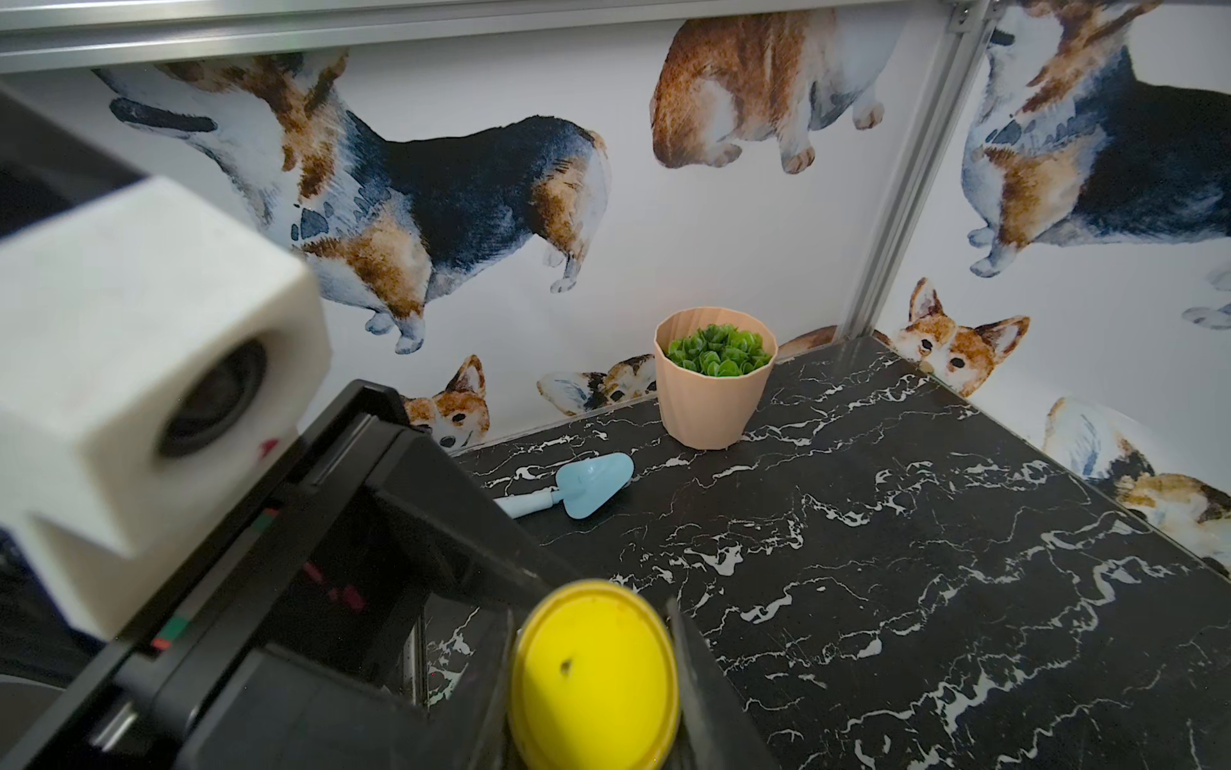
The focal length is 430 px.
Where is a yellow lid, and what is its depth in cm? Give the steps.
Pixel: (596, 688)
Endpoints: (511, 675), (676, 675)
Span in the image = 676 - 511 = 165 px
Physical span: about 2.9 cm
Depth = focal length * physical span / span in the image = 430 * 2.9 / 165 = 7.6 cm
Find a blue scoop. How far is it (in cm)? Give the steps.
Pixel: (592, 479)
Endpoints: (558, 469), (582, 518)
Span in the image = sqrt((582 - 558)^2 + (518 - 469)^2) = 55 px
Physical span: about 6.1 cm
Depth = focal length * physical span / span in the image = 430 * 6.1 / 55 = 47.7 cm
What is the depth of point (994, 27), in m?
0.472
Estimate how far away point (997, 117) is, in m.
0.490
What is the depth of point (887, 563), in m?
0.410
